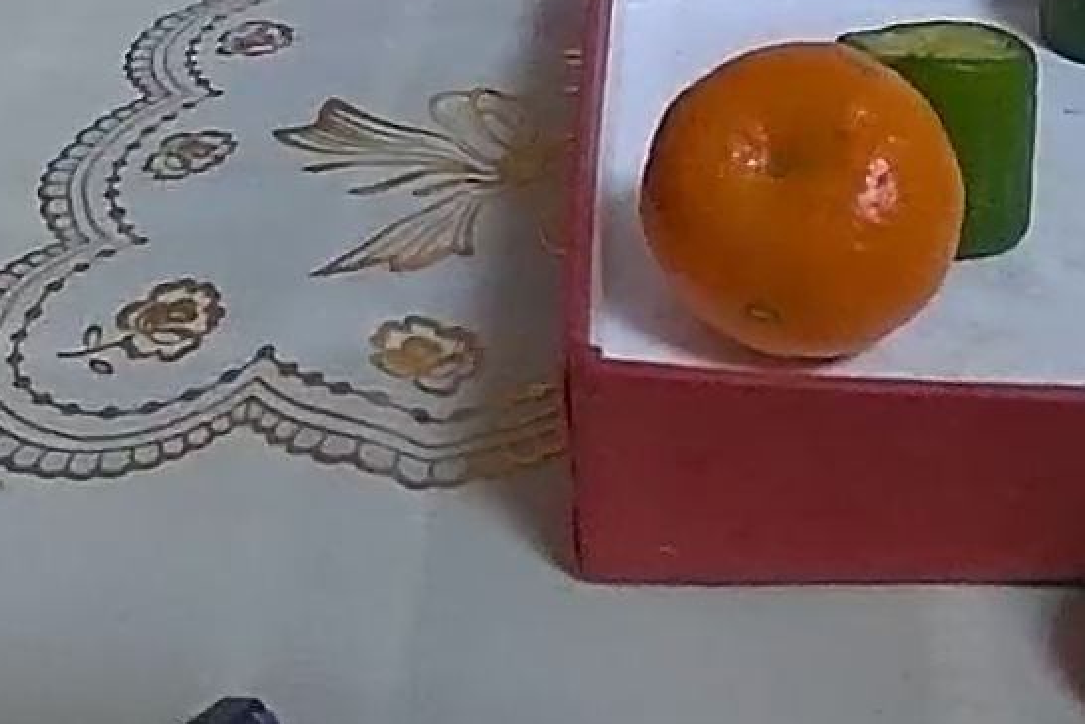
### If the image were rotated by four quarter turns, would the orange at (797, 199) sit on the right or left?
right

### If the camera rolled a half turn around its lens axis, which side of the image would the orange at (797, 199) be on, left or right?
left

